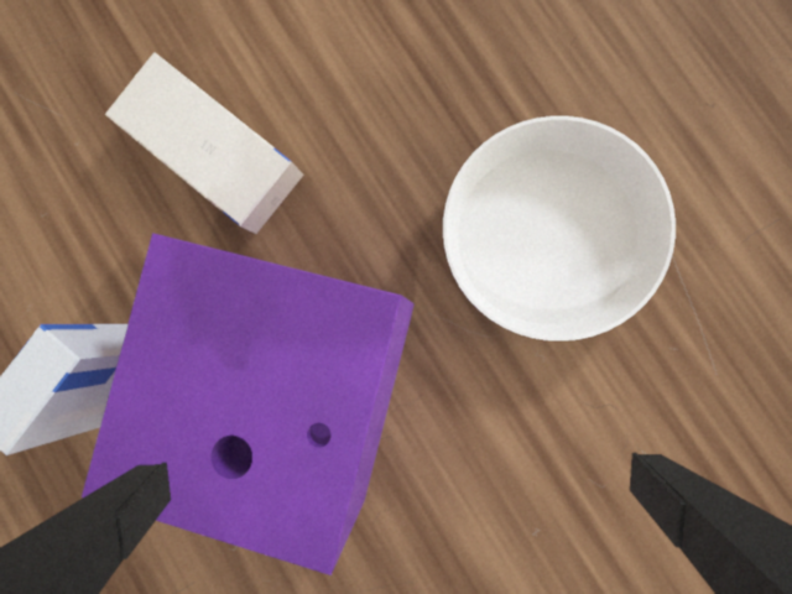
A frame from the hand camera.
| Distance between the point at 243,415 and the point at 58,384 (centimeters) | 7.2 |
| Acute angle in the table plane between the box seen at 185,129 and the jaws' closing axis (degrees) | 40 |
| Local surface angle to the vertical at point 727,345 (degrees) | 90 |
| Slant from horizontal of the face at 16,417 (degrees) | 0 |
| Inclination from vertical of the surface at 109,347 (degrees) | 0 |
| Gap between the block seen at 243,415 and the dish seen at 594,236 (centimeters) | 2.0 |
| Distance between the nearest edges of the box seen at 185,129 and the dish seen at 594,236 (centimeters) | 6.7 |
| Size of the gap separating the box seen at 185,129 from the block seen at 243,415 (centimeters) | 1.3 |
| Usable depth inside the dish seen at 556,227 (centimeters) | 2.0 |
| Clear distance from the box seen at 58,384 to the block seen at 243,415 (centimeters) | 2.0 |
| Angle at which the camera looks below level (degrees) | 84 |
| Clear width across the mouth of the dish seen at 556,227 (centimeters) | 8.5 |
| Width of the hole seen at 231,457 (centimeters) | 1.4 |
